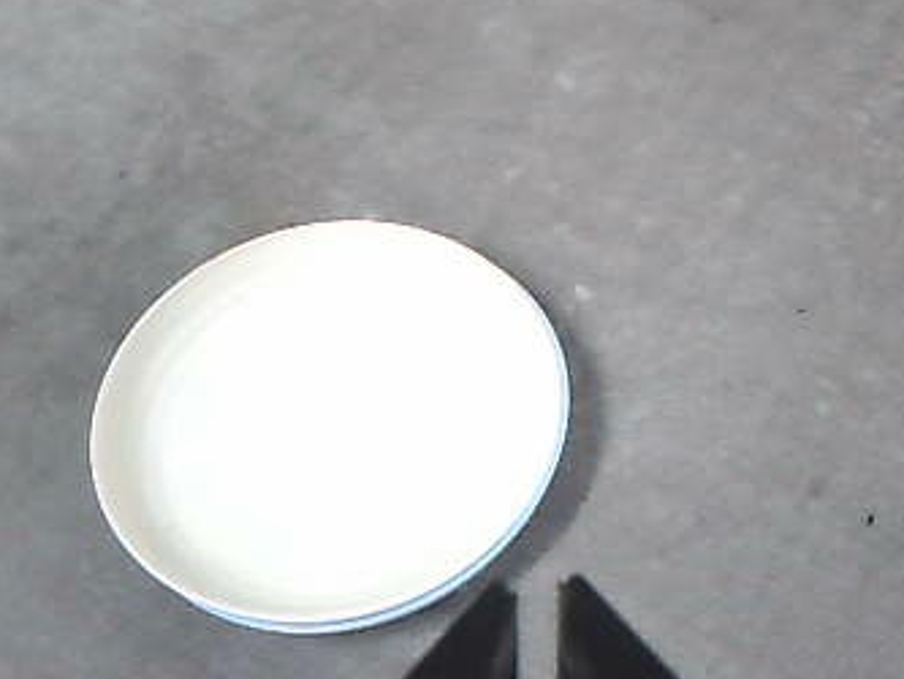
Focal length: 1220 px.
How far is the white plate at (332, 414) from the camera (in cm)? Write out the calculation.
Real size ≈ 19.5 cm
Edge pixels: (168, 585), (490, 262)
Size in the image = √((490 − 168)² + (585 − 262)²) = 456 px
Depth = focal length × real size / size in the image = 1220 × 19.5 / 456 = 52.2 cm
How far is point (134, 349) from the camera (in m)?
0.555
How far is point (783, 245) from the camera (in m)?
0.580
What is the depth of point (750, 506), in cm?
50.3
